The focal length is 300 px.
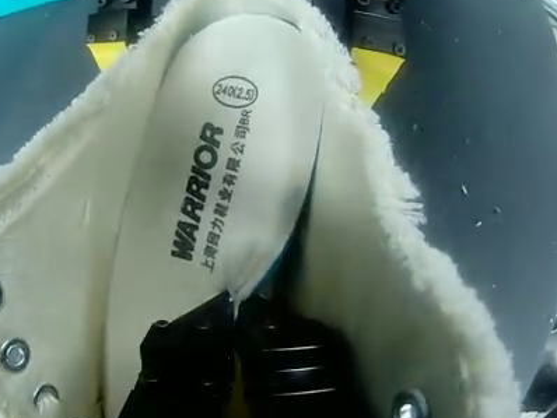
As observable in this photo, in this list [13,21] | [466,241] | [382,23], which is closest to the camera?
[382,23]

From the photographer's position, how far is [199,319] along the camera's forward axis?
0.09 meters

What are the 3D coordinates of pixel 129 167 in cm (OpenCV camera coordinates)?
(-5.0, -1.4, 9.0)

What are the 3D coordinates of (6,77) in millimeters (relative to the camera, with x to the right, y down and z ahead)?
(-211, -103, 140)

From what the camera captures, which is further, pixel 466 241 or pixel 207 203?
pixel 466 241

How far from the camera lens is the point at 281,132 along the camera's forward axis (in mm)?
98

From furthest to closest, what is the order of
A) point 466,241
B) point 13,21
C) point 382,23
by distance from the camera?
point 13,21 > point 466,241 > point 382,23

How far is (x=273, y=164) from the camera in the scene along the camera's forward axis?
0.10 metres

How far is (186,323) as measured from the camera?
8.2 centimetres

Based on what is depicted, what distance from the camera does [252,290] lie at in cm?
10.1

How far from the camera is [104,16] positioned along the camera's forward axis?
80 millimetres

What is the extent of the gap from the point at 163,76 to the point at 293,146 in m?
0.05

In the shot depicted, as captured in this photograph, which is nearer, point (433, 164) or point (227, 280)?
point (227, 280)

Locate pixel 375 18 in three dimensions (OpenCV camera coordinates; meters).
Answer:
(0.035, -0.062, 0.080)

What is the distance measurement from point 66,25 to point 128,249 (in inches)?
7.02

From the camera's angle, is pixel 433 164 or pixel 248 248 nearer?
pixel 248 248

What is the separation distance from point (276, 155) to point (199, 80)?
0.04 m

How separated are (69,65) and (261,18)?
0.14 m

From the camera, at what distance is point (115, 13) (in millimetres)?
80

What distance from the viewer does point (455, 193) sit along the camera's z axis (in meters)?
0.12

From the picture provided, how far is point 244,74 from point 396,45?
55mm

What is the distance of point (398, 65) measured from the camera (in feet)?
0.28

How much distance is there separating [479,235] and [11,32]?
37.2 cm
